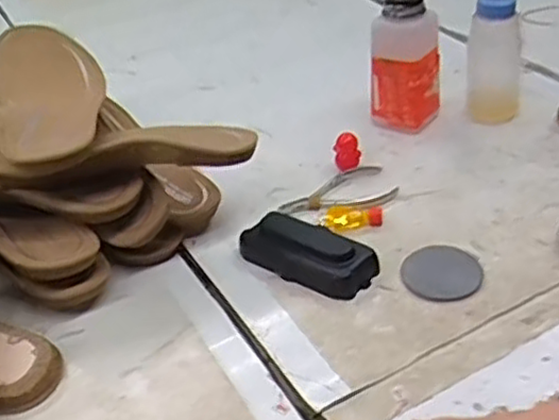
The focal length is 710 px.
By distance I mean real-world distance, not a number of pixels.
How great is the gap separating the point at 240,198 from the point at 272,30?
39.3 cm

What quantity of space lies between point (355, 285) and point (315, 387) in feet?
0.32

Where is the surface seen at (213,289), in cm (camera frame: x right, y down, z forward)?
(-5.0, 6.0, 53.9)

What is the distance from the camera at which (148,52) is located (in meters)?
0.92

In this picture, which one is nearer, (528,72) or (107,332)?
(107,332)

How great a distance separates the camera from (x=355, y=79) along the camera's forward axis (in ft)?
2.55

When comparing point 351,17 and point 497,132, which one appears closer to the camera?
point 497,132

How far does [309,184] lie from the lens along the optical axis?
646 millimetres

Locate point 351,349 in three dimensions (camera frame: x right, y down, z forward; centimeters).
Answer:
(4.8, 9.4, 47.1)

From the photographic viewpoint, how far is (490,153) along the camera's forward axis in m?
0.64

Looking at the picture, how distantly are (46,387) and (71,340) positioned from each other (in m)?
0.05

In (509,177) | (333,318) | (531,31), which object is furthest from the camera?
(531,31)

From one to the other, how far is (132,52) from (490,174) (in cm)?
50.1

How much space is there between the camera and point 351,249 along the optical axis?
0.53 metres

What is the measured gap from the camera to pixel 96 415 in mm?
448

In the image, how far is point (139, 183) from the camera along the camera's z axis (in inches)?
21.80

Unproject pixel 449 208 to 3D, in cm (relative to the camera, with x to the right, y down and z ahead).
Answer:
(14.1, -0.1, 58.7)

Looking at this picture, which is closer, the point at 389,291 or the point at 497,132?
the point at 389,291

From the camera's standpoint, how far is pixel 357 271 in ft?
1.70

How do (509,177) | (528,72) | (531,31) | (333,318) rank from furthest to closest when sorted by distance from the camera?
(531,31)
(528,72)
(509,177)
(333,318)

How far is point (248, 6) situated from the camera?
1045 mm

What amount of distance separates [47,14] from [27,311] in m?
0.65

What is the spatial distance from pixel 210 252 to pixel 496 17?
330 millimetres
